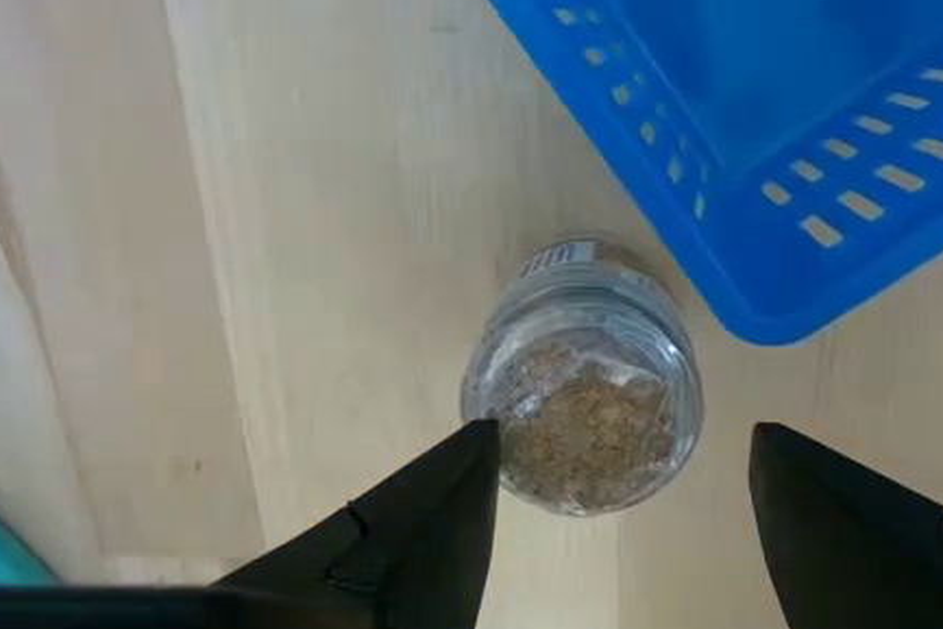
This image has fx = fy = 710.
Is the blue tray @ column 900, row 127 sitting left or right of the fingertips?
right
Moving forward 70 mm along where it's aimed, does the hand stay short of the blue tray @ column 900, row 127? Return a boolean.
False
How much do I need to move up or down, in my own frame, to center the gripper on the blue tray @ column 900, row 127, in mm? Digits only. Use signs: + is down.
-47
